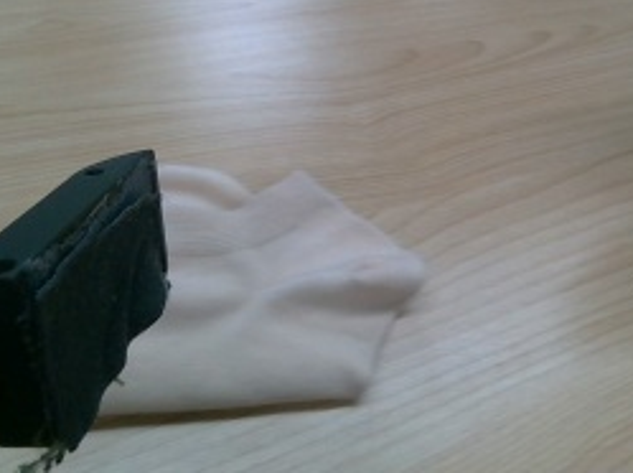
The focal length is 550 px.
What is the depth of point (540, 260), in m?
0.217
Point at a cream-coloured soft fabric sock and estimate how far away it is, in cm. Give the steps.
Pixel: (296, 281)
Edges: (258, 405), (271, 189)
Size in pixels = √((271 − 258)² + (405 − 189)²) = 216 px
Actual size ≈ 7.3 cm
Depth = focal length × actual size / size in pixels = 550 × 7.3 / 216 = 18.6 cm
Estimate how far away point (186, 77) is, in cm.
25.7
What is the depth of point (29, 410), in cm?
6.3
